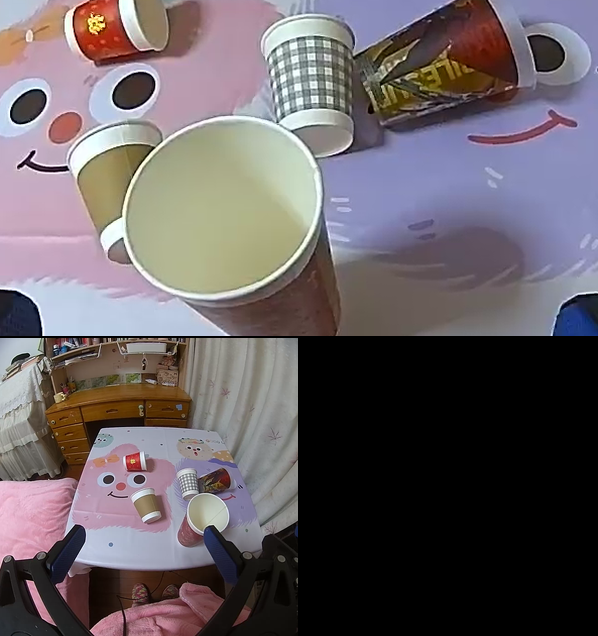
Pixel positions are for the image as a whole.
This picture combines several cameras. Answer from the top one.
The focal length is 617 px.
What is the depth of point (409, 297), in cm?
40.0
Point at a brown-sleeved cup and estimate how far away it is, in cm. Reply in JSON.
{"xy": [106, 168], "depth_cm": 42.7}
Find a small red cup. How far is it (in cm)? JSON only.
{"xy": [118, 22], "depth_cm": 53.0}
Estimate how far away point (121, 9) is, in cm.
52.7
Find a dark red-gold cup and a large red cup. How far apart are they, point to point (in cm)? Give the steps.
Dark red-gold cup: at (449, 63), depth ≈ 42.3 cm
Large red cup: at (242, 234), depth ≈ 29.7 cm
Difference across the image ≈ 16.7 cm
Depth difference = 42.3 − 29.7 = 12.6 cm
Distance = √(difference across the image² + depth difference²) = √(16.7² + 12.6²) = 20.9 cm
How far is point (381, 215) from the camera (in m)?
0.438
